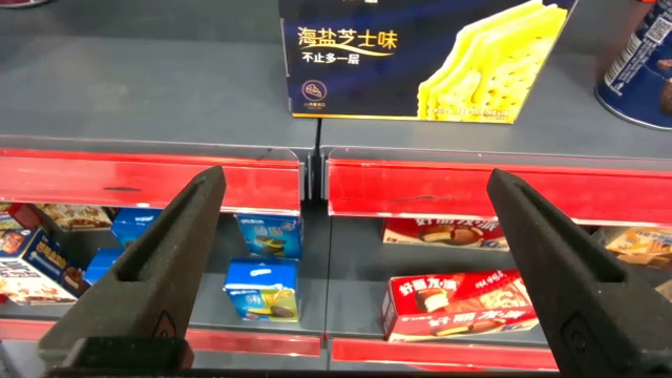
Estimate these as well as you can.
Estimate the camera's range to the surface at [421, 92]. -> 22.9 centimeters
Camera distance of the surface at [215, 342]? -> 54.8 centimeters
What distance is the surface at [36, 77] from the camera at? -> 28.4 centimeters
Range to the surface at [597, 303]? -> 7.3 centimeters
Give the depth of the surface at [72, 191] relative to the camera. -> 24.2 centimeters
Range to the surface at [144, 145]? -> 23.7 centimeters
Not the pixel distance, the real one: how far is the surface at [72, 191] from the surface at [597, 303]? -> 29.7 centimeters
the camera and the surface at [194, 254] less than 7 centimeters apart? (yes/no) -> no
